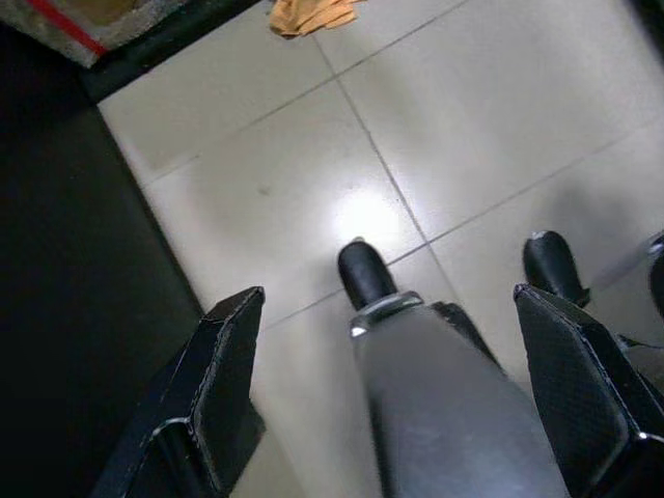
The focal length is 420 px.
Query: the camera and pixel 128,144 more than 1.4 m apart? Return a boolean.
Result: false
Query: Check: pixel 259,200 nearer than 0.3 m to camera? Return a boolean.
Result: false
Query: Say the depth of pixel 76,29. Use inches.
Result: 20.1 in
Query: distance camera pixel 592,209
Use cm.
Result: 61.2 cm
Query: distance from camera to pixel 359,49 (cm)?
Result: 63.1 cm
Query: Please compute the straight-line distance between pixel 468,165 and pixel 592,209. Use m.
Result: 0.193 m
